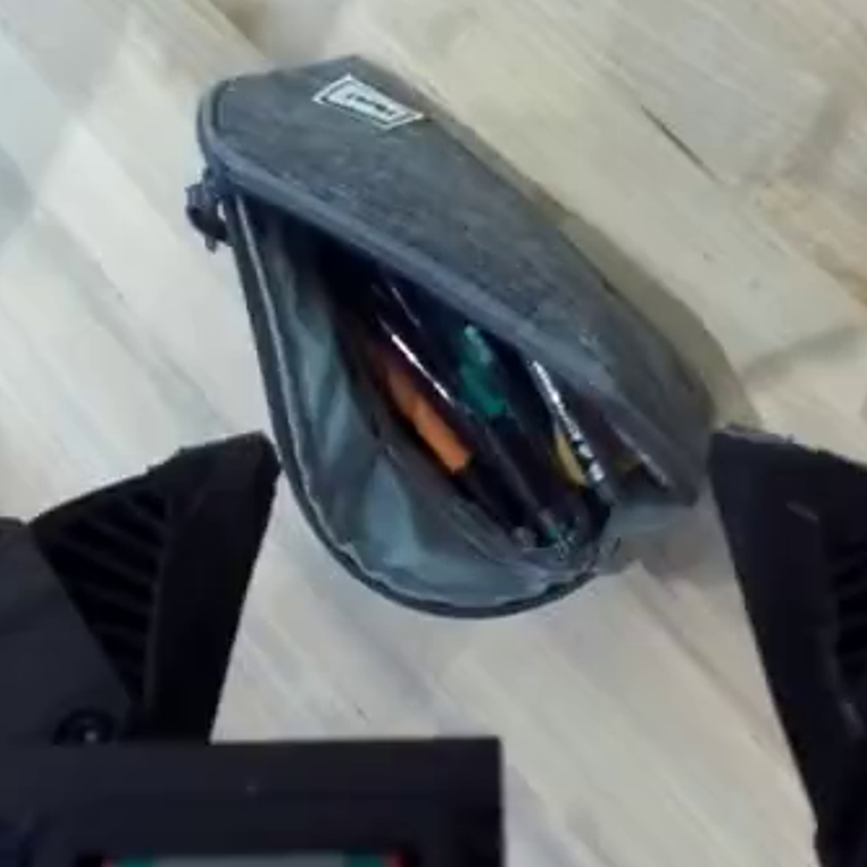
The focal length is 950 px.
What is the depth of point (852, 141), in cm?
31.7
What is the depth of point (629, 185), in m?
0.351
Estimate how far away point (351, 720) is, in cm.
43.2
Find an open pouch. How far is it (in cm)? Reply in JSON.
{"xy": [452, 362], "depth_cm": 35.5}
